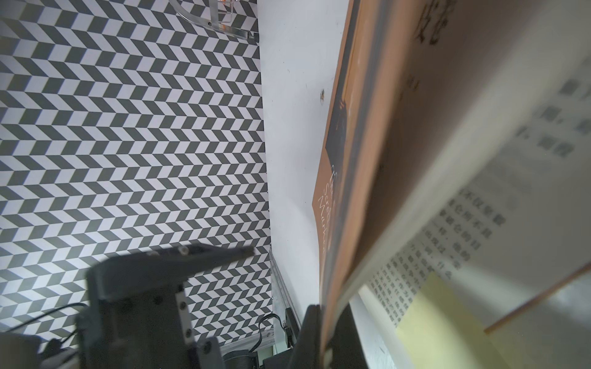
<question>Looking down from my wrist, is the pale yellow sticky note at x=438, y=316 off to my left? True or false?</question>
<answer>False</answer>
